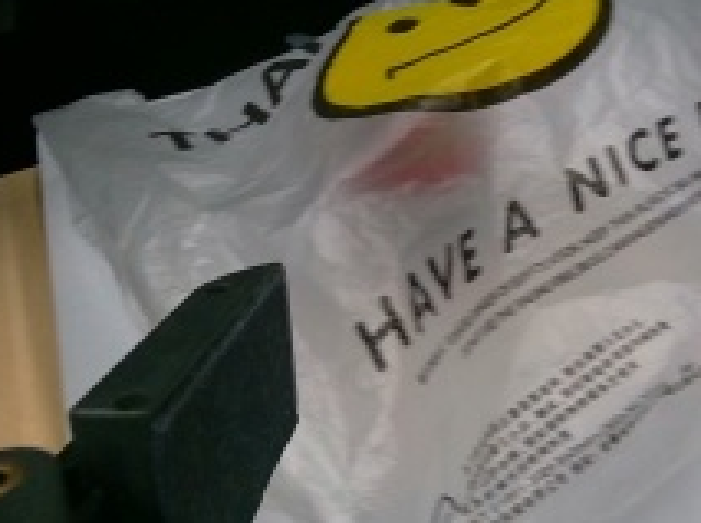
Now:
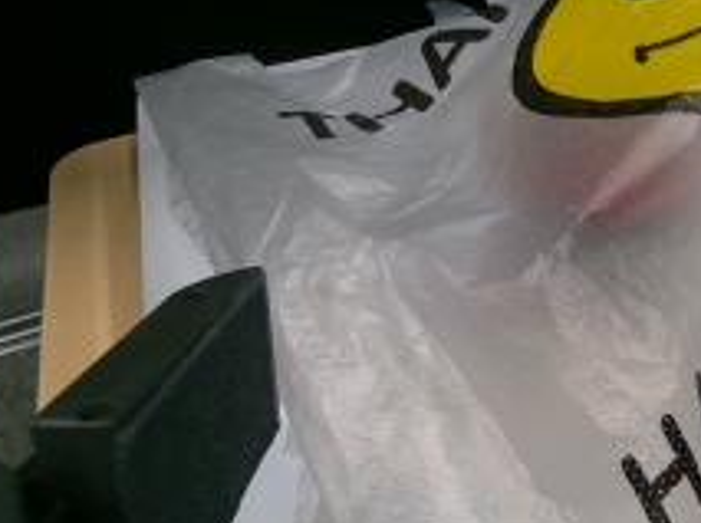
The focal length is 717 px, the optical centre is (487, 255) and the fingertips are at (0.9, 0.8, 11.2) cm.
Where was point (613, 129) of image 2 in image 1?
[365, 125]
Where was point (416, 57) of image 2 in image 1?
[258, 84]
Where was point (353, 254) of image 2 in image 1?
[194, 223]
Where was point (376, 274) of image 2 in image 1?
[211, 235]
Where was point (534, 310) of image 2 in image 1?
[303, 242]
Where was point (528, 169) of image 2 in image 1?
[313, 156]
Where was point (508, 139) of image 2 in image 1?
[305, 138]
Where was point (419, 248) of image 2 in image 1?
[239, 214]
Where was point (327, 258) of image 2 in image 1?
[176, 226]
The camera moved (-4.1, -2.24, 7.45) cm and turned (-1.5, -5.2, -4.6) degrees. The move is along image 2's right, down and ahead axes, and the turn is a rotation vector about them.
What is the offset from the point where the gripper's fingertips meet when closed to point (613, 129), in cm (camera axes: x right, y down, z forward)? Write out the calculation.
Same point in image 1: (365, 125)
Lens distortion: small
Corrected for the turn = (365, 125) rotated by (1.5, 5.2, 4.6) degrees = (442, 100)
Parallax in x = 442 - 613 = -171 px
Pixels from centre = 442 - 487 = -45 px
Depth = (focal length · move right - pixels from centre · move ahead) / parallax = (717 · (-4.1) - (-45) · 7.45) / (-171) = (-2939.7 - (-335.25)) / (-171) = -2604.45 / (-171) = 15.2 cm
Right of the camera = (x - centre x) · depth / focal length = (613 - 487) · 15.2 / 717 = 2.7 cm
Down from the camera = (y - centre y) · depth / focal length = (129 - 255) · 15.2 / 717 = -2.7 cm
Offset = (right, down, depth) - fingertips = (2.7, -2.7, 15.2) - (0.9, 0.8, 11.2) = (1.8, -3.5, 4.0) cm
Between the fingers? no
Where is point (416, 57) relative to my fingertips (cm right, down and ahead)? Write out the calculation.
Same point in image 1: (258, 84)
Lens distortion: small
Corrected for the turn = (258, 84) rotated by (1.5, 5.2, 4.6) degrees = (341, 53)
Parallax in x = 341 - 416 = -75 px
Pixels from centre = 341 - 487 = -146 px
Depth = (focal length · move right - pixels from centre · move ahead) / parallax = (717 · (-4.1) - (-146) · 7.45) / (-75) = (-2939.7 - (-1087.7)) / (-75) = -1852 / (-75) = 24.7 cm
Right of the camera = (x - centre x) · depth / focal length = (416 - 487) · 24.7 / 717 = -2.4 cm
Down from the camera = (y - centre y) · depth / focal length = (57 - 255) · 24.7 / 717 = -6.8 cm
Offset = (right, down, depth) - fingertips = (-2.4, -6.8, 24.7) - (0.9, 0.8, 11.2) = (-3.3, -7.6, 13.5) cm
Between the fingers? no
